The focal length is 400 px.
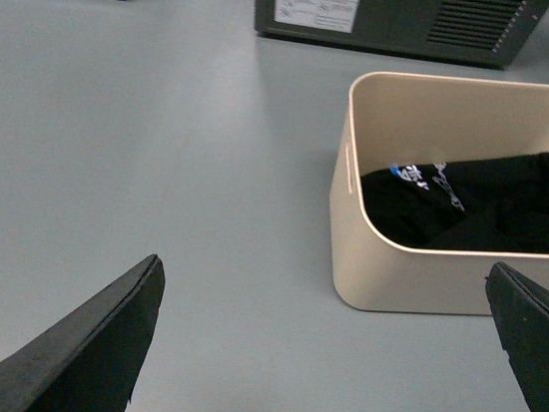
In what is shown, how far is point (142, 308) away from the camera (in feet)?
0.29

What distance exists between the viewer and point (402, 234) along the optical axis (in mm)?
552

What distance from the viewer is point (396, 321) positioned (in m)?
0.54

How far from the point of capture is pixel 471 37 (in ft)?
2.68

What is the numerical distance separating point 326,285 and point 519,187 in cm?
31.7

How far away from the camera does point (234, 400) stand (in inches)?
19.18

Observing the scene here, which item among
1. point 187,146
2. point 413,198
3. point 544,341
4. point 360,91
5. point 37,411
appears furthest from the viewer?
point 187,146

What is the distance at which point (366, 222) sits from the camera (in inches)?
14.40

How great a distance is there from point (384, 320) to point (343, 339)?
0.06 m

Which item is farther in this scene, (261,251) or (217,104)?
(217,104)

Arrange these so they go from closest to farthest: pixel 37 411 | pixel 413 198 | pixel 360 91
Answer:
pixel 37 411
pixel 360 91
pixel 413 198

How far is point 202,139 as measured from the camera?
2.398 ft

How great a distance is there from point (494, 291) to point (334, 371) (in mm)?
455

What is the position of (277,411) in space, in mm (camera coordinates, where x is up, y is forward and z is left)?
(-248, 482, -4)

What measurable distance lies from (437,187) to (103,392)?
60.0cm

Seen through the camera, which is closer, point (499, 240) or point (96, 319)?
point (96, 319)

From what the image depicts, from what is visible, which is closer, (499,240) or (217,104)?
(499,240)

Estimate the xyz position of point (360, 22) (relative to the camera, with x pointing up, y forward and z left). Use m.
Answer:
(0.388, 0.826, -0.182)

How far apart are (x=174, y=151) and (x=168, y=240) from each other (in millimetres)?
182

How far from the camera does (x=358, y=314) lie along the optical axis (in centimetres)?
54.9

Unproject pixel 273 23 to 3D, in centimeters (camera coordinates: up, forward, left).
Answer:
(39.1, 84.3, 0.3)

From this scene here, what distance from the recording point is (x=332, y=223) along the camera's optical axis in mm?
594

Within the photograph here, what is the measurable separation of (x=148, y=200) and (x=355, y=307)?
364 millimetres
